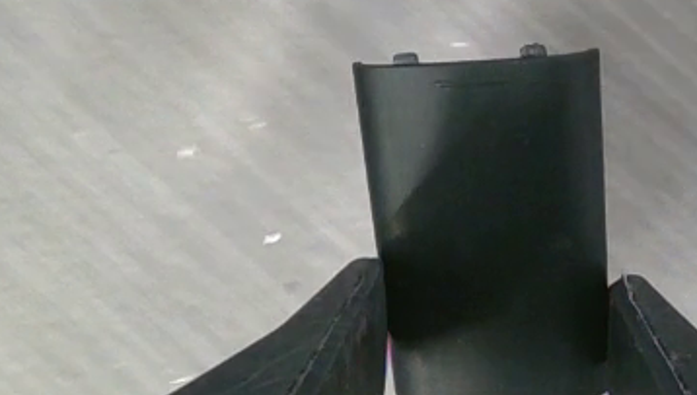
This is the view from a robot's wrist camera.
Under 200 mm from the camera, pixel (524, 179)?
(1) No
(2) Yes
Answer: (2) Yes
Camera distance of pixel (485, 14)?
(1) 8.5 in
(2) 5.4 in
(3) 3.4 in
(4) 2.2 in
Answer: (1) 8.5 in
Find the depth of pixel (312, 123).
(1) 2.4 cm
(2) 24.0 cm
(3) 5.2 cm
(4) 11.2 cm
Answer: (2) 24.0 cm
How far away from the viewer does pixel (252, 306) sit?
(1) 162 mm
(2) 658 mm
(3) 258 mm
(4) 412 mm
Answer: (3) 258 mm
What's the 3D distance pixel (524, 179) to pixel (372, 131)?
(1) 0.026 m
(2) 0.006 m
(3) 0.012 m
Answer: (1) 0.026 m
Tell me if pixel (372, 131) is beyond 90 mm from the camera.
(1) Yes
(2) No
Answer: (1) Yes
